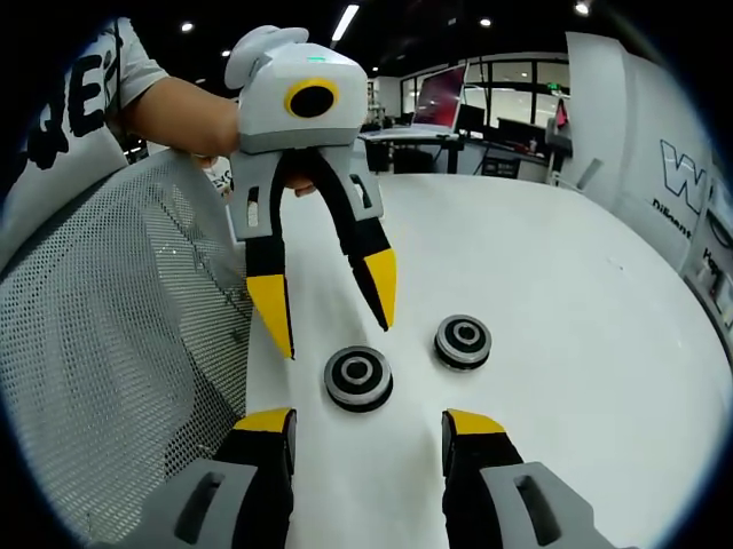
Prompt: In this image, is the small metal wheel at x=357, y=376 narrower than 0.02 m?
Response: Nope.

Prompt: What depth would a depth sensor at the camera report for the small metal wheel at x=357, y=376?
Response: 0.141 m.

